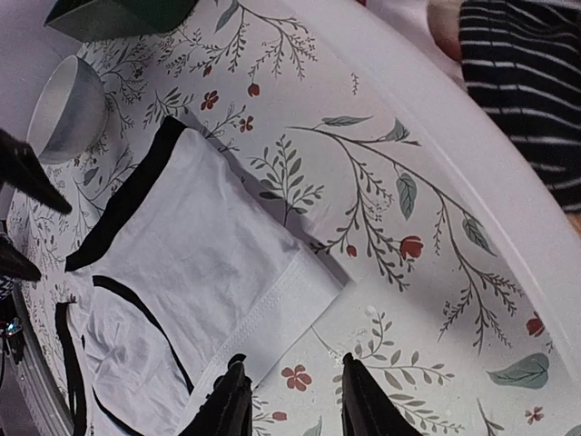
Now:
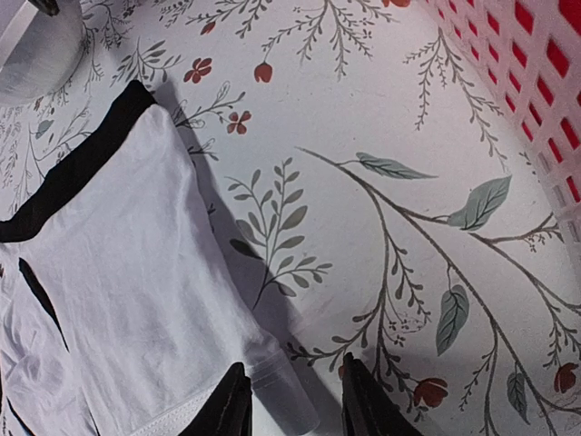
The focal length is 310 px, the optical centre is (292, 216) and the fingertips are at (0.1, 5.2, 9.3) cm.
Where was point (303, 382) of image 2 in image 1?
[327, 266]
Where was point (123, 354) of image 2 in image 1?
[200, 293]
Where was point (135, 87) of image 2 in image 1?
[169, 121]
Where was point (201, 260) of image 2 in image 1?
[244, 203]
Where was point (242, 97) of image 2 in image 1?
[245, 108]
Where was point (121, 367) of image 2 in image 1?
[199, 305]
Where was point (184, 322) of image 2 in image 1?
[240, 249]
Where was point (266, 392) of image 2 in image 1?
[303, 278]
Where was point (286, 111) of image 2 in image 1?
[274, 108]
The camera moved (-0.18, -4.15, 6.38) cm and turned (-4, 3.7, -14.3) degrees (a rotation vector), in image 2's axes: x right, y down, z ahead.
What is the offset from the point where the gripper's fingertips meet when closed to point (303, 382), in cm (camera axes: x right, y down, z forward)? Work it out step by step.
Match in image 1: (327, 266)
Lens distortion: too large to triangulate
Depth ≈ 10.0 cm
Right of the camera ≈ 0.4 cm
Down from the camera ≈ 5.9 cm
Offset = (right, down, depth) - fingertips = (0.4, 5.9, 10.0) - (0.1, 5.2, 9.3) = (0.3, 0.7, 0.7) cm
Is that point where the fingertips would close? yes
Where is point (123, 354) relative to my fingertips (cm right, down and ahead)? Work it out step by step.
Match in image 1: (200, 293)
Lens distortion: too large to triangulate
Depth ≈ 11.4 cm
Right of the camera ≈ -7.4 cm
Down from the camera ≈ 6.1 cm
Offset = (right, down, depth) - fingertips = (-7.4, 6.1, 11.4) - (0.1, 5.2, 9.3) = (-7.5, 0.9, 2.1) cm
Is that point where the fingertips would close? no
